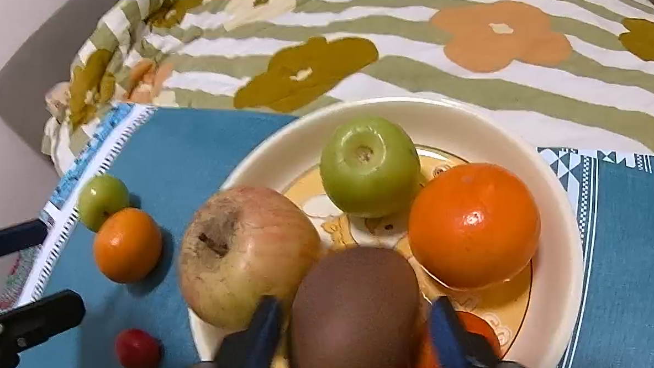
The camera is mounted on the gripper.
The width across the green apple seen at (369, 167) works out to 5 cm.
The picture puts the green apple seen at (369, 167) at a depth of 16 cm.
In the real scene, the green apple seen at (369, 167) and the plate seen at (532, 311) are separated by 10 cm, point to point.
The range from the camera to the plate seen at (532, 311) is 14 cm.
